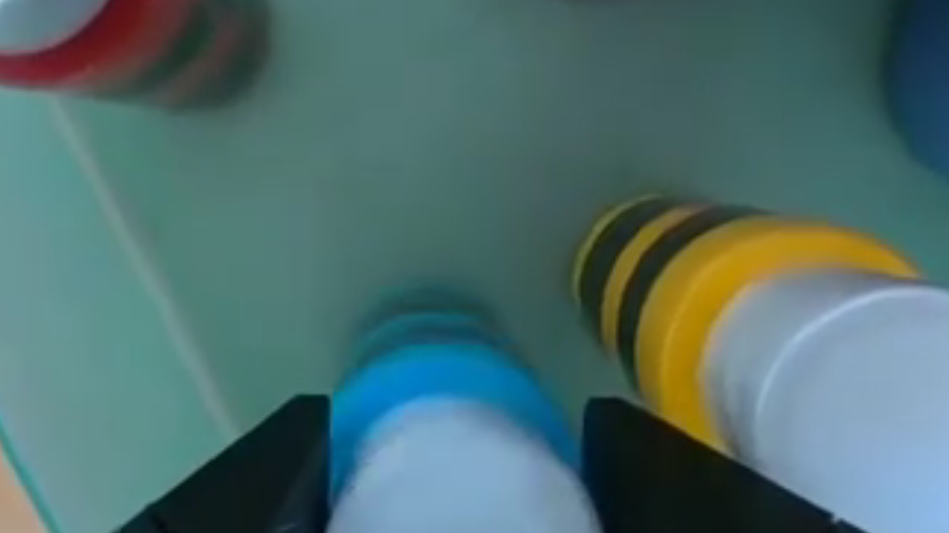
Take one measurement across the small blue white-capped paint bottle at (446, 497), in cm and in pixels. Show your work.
Actual span ≈ 2.4 cm
Opposite edges: (331, 497), (587, 497)
Span in the image = 587 - 331 = 256 px
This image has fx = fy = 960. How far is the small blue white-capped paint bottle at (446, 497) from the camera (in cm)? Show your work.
Depth = focal length × actual span / span in the image = 960 × 2.4 / 256 = 9.0 cm
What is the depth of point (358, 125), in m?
0.19
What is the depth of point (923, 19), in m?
0.16
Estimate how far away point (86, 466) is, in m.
0.20
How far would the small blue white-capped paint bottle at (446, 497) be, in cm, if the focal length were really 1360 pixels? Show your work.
Depth = focal length × actual span / span in the image = 1360 × 2.4 / 256 = 12.8 cm
